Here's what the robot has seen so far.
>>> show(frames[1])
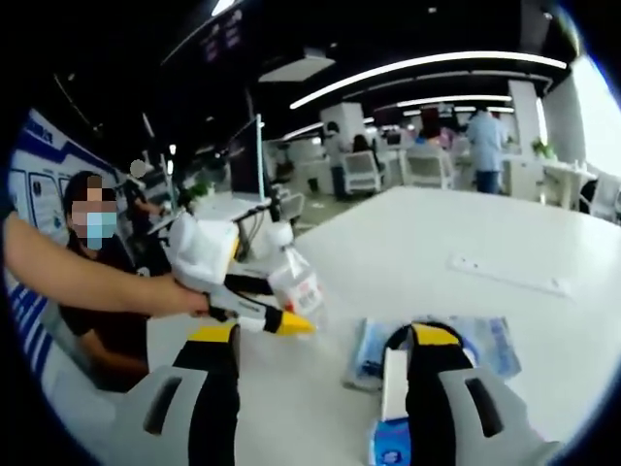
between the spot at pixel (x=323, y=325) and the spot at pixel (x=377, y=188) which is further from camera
the spot at pixel (x=377, y=188)
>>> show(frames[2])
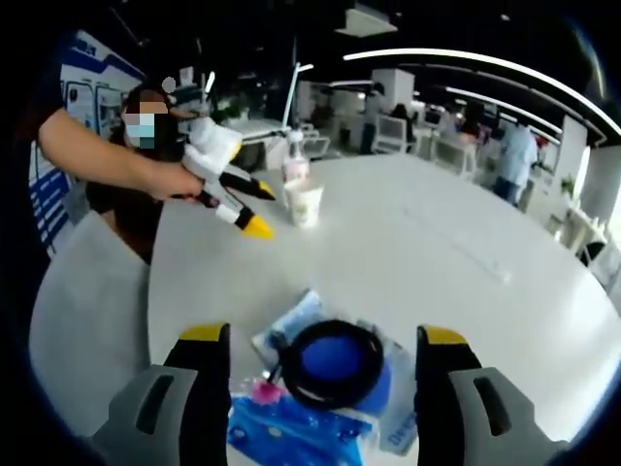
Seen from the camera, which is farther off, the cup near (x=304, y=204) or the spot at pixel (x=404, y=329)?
the cup near (x=304, y=204)
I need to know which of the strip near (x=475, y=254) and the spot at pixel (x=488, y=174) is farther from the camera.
the spot at pixel (x=488, y=174)
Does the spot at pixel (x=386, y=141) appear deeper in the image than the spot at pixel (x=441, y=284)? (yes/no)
yes
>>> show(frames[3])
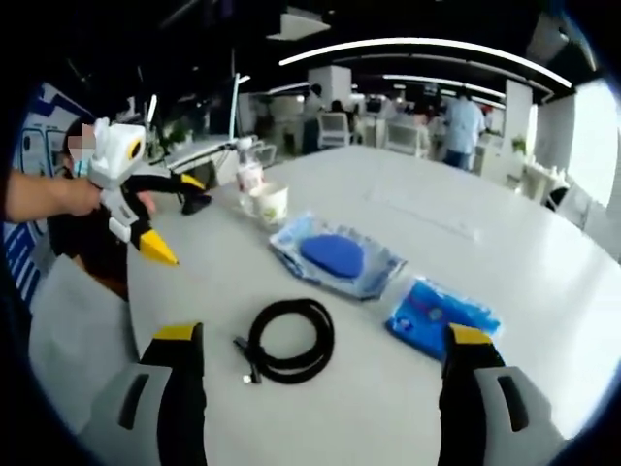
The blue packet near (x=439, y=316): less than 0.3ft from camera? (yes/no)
no
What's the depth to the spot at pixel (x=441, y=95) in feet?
approx. 7.1ft
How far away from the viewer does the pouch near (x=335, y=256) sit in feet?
approx. 1.0ft
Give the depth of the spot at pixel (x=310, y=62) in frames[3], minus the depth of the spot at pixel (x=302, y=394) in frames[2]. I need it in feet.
12.2ft
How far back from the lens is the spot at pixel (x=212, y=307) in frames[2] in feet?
approx. 0.8ft
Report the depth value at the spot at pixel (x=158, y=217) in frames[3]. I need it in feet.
approx. 1.6ft
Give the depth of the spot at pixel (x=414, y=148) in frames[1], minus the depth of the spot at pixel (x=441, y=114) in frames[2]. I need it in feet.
-1.5ft
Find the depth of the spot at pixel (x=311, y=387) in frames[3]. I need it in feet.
approx. 0.6ft
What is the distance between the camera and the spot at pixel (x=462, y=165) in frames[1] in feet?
approx. 7.5ft
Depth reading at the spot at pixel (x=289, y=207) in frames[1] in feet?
approx. 7.4ft
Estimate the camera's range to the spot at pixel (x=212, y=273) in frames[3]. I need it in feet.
approx. 1.0ft
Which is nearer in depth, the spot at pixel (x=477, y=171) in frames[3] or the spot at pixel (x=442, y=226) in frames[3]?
the spot at pixel (x=442, y=226) in frames[3]
